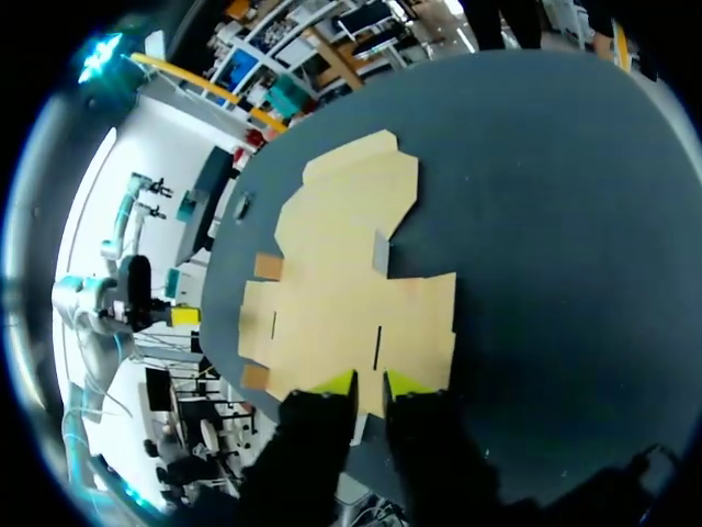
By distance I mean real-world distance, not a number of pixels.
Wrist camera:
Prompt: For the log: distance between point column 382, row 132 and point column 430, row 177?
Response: approx 11.8 cm

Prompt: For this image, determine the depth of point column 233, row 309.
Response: It's roughly 45.0 cm from the lens.

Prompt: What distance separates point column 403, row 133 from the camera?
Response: Looks like 27.3 cm.

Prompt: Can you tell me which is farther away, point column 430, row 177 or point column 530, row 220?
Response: I think point column 430, row 177.

